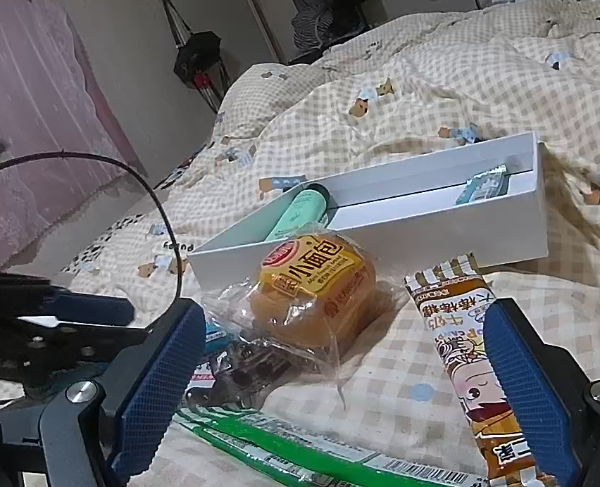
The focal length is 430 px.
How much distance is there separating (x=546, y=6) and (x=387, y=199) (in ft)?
2.803

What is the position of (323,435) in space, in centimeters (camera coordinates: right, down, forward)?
(0.8, 8.0, 16.9)

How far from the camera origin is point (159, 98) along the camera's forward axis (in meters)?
2.128

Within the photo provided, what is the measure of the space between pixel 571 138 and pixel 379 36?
3.489 feet

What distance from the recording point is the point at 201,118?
2.362 m

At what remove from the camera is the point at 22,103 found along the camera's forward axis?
1478mm

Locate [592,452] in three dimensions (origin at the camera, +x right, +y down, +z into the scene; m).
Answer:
(0.050, 0.040, 0.058)

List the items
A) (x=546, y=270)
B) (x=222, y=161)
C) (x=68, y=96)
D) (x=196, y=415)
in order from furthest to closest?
(x=68, y=96) → (x=222, y=161) → (x=546, y=270) → (x=196, y=415)

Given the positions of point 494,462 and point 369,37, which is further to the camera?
point 369,37

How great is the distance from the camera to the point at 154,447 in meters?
0.084

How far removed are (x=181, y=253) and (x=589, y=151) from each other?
1.693 feet

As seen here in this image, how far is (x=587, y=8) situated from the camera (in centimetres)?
79.1

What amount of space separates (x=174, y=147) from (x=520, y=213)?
2.200 meters

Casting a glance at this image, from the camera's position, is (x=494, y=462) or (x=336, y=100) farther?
(x=336, y=100)

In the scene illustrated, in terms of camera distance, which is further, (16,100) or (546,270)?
(16,100)

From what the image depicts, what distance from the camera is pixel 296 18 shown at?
2.473 m

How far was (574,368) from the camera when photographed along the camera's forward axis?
7.9 cm

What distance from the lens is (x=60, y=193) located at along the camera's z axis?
164.2 centimetres

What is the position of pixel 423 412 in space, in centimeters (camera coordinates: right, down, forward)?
(4.6, 6.6, 15.5)

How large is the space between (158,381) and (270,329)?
0.372 ft

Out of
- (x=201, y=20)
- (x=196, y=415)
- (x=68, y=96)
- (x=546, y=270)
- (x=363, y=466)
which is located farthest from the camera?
(x=201, y=20)

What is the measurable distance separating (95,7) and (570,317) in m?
2.310

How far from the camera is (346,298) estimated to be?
20.9 cm
